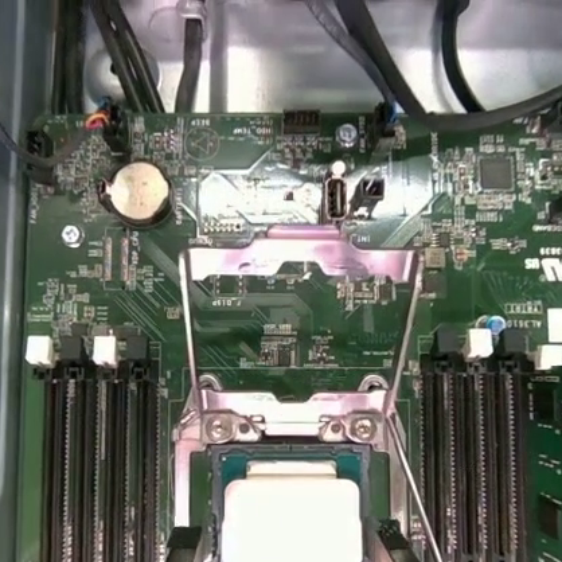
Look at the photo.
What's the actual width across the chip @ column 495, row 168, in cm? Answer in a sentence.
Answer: The true width of the chip @ column 495, row 168 is 1.2 centimeters.
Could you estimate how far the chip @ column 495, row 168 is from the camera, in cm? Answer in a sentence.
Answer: The camera sees the chip @ column 495, row 168 at a depth of 18.4 centimeters.
